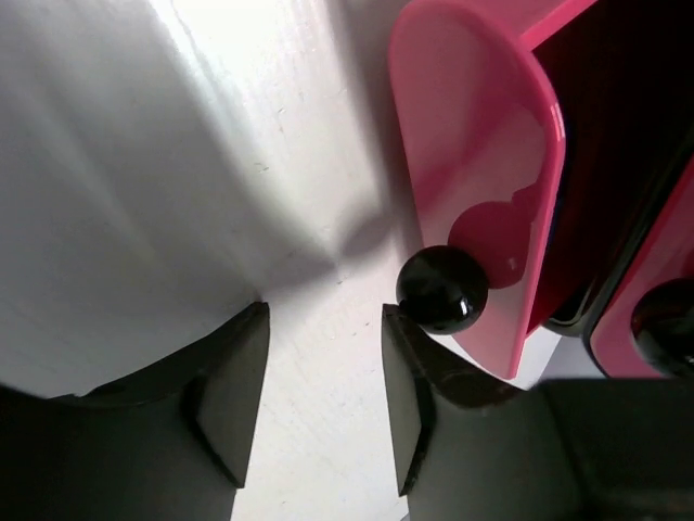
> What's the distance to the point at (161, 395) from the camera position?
About 0.070 m
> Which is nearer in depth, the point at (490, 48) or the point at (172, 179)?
The point at (490, 48)
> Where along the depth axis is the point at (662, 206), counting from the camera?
About 0.114 m
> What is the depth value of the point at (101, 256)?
About 0.102 m
